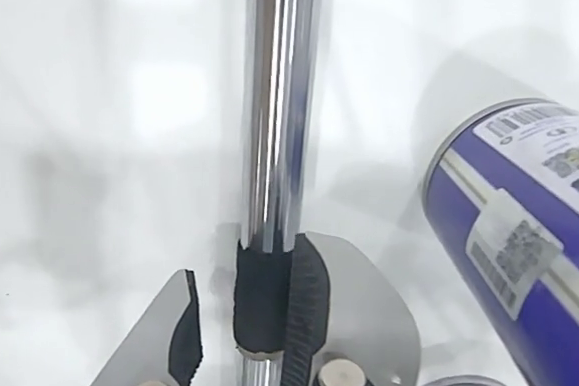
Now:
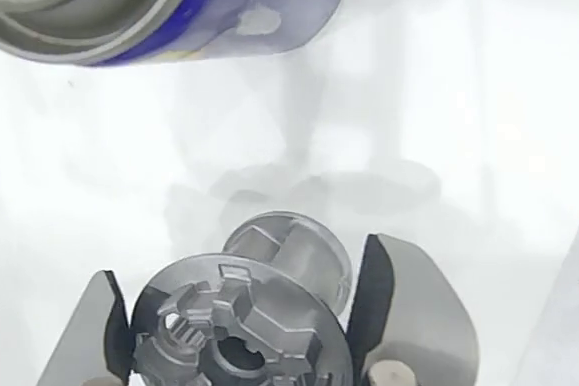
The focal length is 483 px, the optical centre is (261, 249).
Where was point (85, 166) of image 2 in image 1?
hidden
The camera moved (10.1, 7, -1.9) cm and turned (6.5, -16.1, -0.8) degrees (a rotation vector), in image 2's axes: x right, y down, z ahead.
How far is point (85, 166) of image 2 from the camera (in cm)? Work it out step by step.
Same point in image 1: hidden, so can't triangulate
Depth ≈ 17.4 cm
